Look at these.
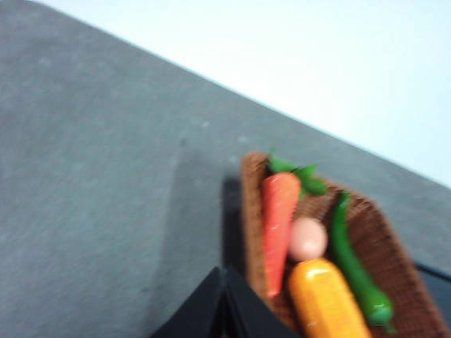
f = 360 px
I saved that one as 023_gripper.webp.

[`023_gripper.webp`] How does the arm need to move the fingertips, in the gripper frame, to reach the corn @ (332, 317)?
86mm right / 125mm down / 129mm forward.
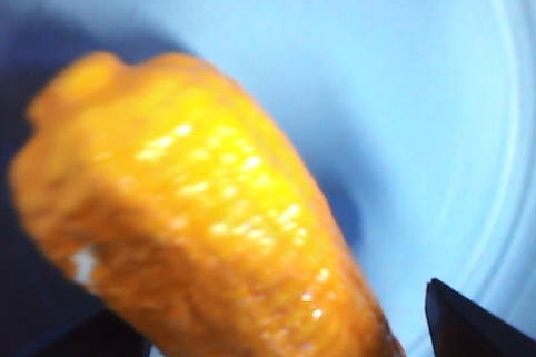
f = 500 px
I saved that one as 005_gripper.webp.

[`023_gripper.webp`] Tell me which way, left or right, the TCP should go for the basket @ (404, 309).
Right.
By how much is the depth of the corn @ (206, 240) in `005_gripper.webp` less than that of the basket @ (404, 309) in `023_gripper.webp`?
265mm.
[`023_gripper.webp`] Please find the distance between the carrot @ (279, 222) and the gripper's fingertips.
243mm.
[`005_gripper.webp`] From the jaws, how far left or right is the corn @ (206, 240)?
16mm left.
